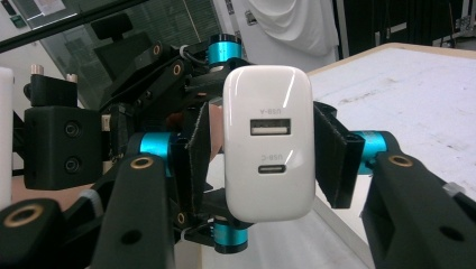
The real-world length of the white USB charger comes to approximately 6.2 cm.
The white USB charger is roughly 3.4 cm across.
